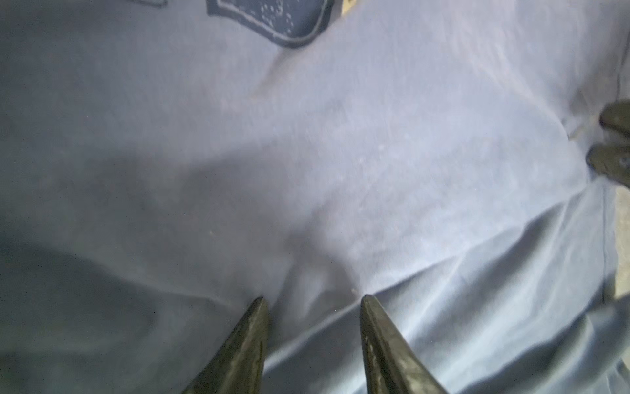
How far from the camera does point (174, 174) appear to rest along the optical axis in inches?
3.38

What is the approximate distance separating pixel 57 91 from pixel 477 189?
0.178 m

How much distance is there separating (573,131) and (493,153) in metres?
0.093

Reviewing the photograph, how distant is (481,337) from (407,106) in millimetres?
125

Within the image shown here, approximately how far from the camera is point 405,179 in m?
0.105

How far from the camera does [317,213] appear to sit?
0.101 m

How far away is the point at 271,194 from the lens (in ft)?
0.314

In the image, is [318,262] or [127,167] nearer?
[127,167]

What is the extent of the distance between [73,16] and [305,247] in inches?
4.34

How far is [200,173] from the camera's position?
0.088 m

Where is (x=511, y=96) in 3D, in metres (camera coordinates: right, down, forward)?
(0.111, -0.050, 0.125)

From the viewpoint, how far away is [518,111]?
0.129m

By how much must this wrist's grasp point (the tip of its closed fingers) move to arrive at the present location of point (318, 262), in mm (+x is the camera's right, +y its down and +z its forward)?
(3, -20, 9)

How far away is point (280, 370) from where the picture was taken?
10.1 centimetres

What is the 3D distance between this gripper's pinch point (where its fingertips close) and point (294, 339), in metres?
0.016

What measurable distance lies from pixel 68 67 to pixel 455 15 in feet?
0.528

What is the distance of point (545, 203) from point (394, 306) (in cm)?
11.8

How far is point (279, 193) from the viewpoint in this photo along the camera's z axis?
9.6 cm

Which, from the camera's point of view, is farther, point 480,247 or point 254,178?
point 480,247

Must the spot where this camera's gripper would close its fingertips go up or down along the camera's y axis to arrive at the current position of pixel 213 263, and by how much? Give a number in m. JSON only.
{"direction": "up", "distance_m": 0.023}

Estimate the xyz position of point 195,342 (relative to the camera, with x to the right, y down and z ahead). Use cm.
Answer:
(-4.8, 5.7, 8.9)

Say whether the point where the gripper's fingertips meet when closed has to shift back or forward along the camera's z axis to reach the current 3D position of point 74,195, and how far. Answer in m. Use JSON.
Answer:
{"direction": "back", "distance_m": 0.018}

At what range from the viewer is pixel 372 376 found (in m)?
0.076

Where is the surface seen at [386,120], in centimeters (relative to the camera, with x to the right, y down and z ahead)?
(3.2, -3.0, 9.9)
